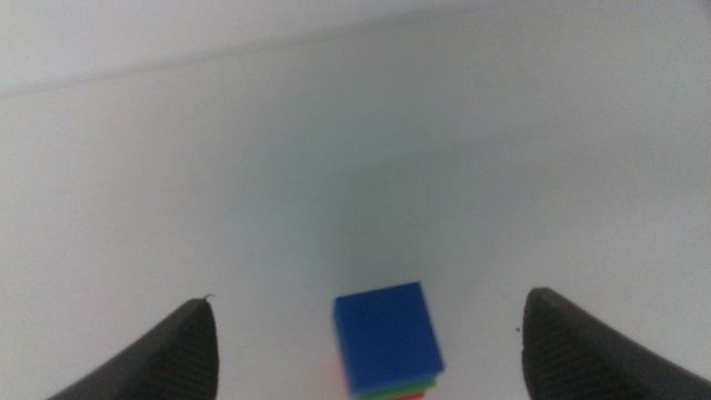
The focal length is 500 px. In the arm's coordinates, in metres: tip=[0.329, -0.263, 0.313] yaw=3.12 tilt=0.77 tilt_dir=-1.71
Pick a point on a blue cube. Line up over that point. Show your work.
Blue cube: at (383, 327)
Where the gripper would land: (323, 391)
Gap right in the picture: about 0.026 m
Gap up in the picture: about 0.025 m
Picture right, in the arm's axes = (cos(yaw), sin(yaw)) = (cos(3.12), sin(3.12)) = (-1.000, 0.022)
Picture up, in the arm's axes = (-sin(yaw), cos(yaw)) = (-0.022, -1.000)
Move = gap right * picture right + gap up * picture up = 0.026 * (-1.000, 0.022) + 0.025 * (-0.022, -1.000) = (-0.027, -0.024) m
Target = tip + move = (0.329, -0.263) + (-0.027, -0.024) = (0.302, -0.287) m
Distance to move = sqrt((-0.027)^2 + (-0.024)^2) = 0.036 m
Lined up to begin with (within 0.02 m)? 0.036 >= 0.02, so no
